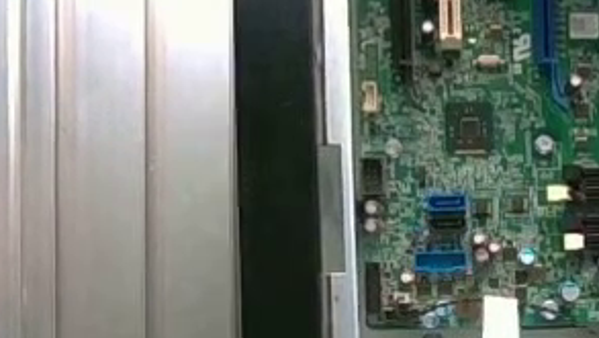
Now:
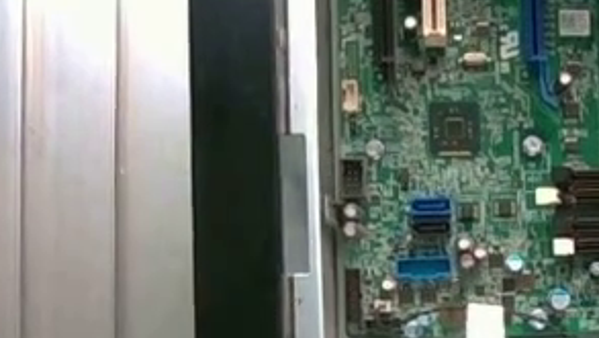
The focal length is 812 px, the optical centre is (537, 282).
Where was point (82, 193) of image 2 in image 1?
[114, 190]
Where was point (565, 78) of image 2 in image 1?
[575, 80]
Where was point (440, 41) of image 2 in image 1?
[456, 45]
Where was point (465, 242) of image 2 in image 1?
[479, 237]
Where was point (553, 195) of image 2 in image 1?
[563, 192]
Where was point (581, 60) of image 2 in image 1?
[591, 62]
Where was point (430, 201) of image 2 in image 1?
[446, 198]
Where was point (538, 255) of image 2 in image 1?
[549, 248]
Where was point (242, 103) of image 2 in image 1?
[284, 116]
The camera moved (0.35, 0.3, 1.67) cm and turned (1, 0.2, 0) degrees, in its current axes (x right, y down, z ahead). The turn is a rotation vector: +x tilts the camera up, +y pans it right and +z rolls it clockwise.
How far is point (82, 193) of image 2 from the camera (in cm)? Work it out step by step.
In image 1: (114, 190)
Lens distortion: small
Without the rotation = (114, 190) rotated by (-1, -0.2, 0) degrees = (111, 204)
Disparity in x = 111 - 82 = 29 px
Pixels from centre = 111 - 537 = -426 px
Depth = (focal length × move right - pixels from centre × move ahead) / disparity = (812 × 0.35 - (-426) × 1.67) / 29 = (284.2 - (-711.42)) / 29 = 995.62 / 29 = 34.3 cm
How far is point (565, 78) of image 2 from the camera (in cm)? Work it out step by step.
In image 1: (575, 80)
Lens distortion: small
Without the rotation = (575, 80) rotated by (-1, -0.2, 0) degrees = (572, 95)
Disparity in y = 95 - 78 = 17 px
Pixels from centre = 95 - 282 = -187 px
Depth = (focal length × move down - pixels from centre × move ahead) / disparity = (812 × 0.3 - (-187) × 1.67) / 17 = (243.6 - (-312.29)) / 17 = 555.89 / 17 = 32.7 cm
